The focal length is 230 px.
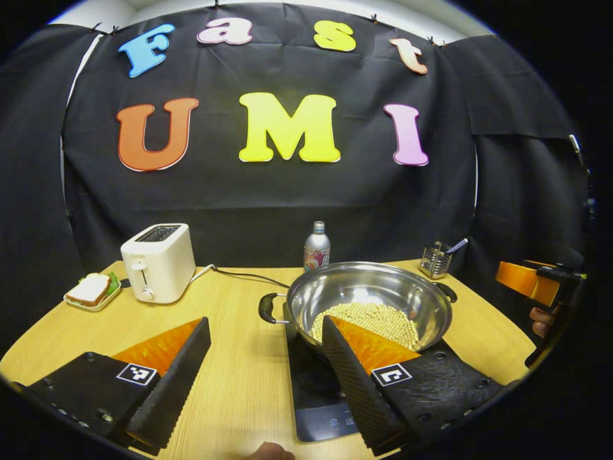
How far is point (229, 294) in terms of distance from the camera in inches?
18.88

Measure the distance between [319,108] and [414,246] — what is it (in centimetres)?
69.3

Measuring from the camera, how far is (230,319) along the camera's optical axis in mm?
394

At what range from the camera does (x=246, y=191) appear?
2.236 feet

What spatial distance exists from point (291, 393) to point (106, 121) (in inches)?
39.22

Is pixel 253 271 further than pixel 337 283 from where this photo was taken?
Yes

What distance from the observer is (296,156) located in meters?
0.692

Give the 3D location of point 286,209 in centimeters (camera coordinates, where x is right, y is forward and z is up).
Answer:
(-6.3, 72.4, 7.5)

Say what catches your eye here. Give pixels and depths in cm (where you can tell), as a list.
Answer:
- stainless steel pot [368,295]: 41.0 cm
- black induction cooktop [316,398]

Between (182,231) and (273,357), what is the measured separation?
38.9 cm

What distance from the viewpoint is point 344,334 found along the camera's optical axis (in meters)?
0.115

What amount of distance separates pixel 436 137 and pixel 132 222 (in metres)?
1.246

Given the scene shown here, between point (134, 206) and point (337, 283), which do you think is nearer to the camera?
point (337, 283)

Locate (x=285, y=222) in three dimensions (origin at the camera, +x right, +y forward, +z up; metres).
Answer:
(-0.069, 0.733, 0.029)

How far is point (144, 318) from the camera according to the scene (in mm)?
336

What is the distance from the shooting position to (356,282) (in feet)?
1.381

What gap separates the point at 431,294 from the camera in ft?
1.117

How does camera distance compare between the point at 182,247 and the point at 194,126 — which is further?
the point at 194,126
